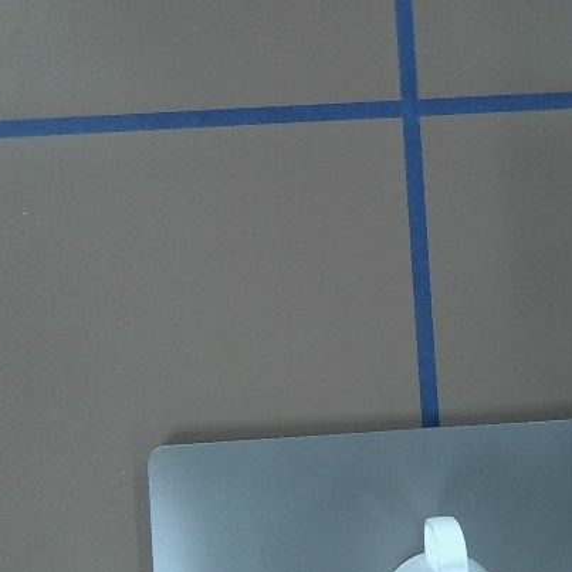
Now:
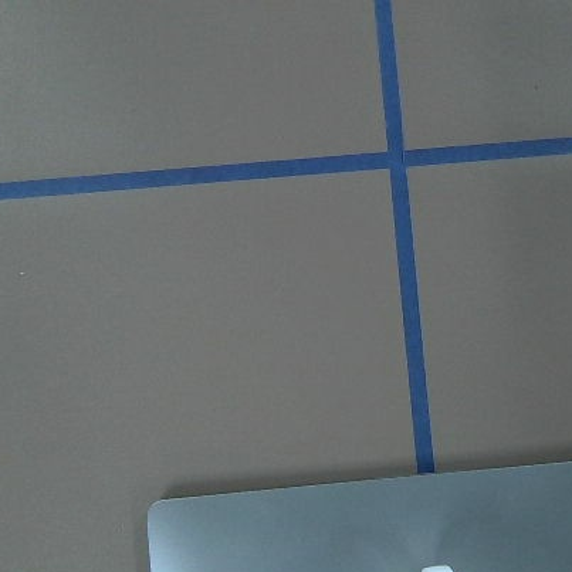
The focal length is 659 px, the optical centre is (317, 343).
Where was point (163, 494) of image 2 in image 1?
[166, 440]
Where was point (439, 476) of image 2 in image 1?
[444, 430]
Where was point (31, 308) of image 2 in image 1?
[34, 250]
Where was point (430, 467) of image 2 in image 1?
[435, 421]
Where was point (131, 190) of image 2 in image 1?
[138, 132]
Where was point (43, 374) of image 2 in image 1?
[45, 316]
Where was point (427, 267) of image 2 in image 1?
[439, 219]
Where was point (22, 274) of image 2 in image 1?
[25, 215]
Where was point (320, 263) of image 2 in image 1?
[329, 212]
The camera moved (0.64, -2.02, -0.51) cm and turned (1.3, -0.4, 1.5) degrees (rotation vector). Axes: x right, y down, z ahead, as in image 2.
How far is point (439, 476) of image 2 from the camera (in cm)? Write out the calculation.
In image 1: (444, 430)
Lens distortion: small
Without the rotation = (444, 430) rotated by (-1.3, 0.4, -1.5) degrees = (452, 442)
Shift in y = 442 - 476 = -34 px
Pixels from centre = 442 - 343 = 99 px
Depth = (focal length * move down - pixels from centre * move ahead) / shift = (659 * (-2.02) - 99 * (-0.51)) / (-34) = (-1331.18 - (-50.49)) / (-34) = -1280.69 / (-34) = 37.7 cm
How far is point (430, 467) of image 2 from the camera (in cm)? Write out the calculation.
In image 1: (435, 421)
Lens distortion: small
Without the rotation = (435, 421) rotated by (-1.3, 0.4, -1.5) degrees = (442, 433)
Shift in y = 433 - 467 = -34 px
Pixels from centre = 433 - 343 = 90 px
Depth = (focal length * move down - pixels from centre * move ahead) / shift = (659 * (-2.02) - 90 * (-0.51)) / (-34) = (-1331.18 - (-45.9)) / (-34) = -1285.28 / (-34) = 37.8 cm
